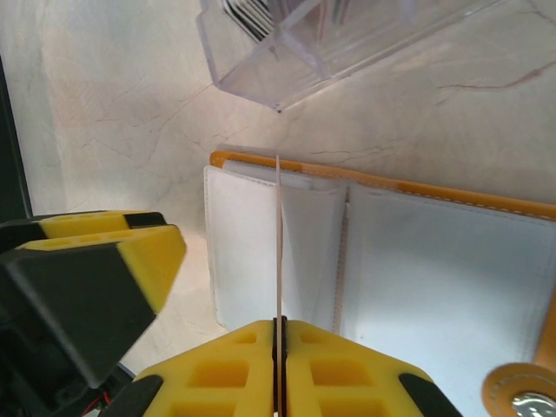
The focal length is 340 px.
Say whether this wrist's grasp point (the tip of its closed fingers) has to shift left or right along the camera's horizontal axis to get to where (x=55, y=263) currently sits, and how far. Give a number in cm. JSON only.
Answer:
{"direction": "left", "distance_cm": 8.0}

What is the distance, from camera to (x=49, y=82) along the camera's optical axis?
318 millimetres

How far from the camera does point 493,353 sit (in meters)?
0.109

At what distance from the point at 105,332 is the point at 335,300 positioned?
9.3 cm

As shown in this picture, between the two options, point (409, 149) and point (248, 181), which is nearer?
point (409, 149)

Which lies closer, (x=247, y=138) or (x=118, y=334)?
(x=118, y=334)

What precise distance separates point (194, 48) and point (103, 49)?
10.3 centimetres

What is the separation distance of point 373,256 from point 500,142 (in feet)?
0.183

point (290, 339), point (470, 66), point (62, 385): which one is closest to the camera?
point (290, 339)

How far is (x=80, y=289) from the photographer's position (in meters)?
0.126

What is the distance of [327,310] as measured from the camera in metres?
0.146

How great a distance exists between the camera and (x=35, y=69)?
0.334 meters

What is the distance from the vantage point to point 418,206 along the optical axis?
11.4 cm

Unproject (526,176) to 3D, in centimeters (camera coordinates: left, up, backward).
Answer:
(-7.2, 0.9, -9.7)

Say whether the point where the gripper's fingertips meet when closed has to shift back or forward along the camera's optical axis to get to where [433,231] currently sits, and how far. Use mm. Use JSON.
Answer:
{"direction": "forward", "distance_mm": 19}

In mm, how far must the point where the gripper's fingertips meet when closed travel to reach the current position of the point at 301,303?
56

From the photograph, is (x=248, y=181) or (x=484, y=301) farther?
(x=248, y=181)

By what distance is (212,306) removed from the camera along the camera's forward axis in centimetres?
21.8

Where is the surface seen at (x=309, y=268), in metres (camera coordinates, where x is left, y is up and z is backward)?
(-0.015, -0.024, -0.140)

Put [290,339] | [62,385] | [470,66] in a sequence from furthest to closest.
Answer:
[62,385]
[470,66]
[290,339]

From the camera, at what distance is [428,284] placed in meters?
0.117

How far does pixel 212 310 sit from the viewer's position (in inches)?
8.71

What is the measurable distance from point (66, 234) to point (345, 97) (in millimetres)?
153

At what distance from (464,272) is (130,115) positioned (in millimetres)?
219

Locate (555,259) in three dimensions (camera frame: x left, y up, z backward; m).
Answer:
(-0.078, -0.014, -0.094)

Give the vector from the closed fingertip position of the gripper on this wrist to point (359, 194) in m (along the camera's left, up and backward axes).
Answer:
(-0.030, 0.041, -0.034)

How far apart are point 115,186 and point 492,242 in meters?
0.260
